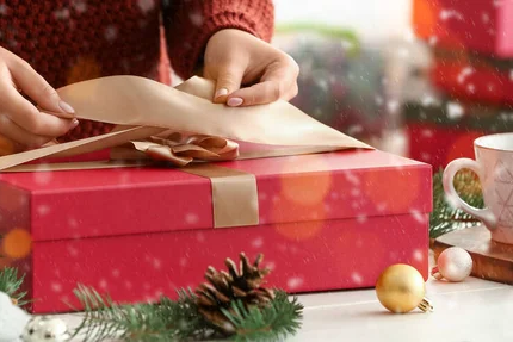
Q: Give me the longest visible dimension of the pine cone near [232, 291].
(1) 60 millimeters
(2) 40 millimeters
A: (1) 60 millimeters
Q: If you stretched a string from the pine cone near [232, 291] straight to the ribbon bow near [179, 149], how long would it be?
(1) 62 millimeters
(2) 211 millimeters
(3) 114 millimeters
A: (2) 211 millimeters
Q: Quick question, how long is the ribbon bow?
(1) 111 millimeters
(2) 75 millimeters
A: (1) 111 millimeters
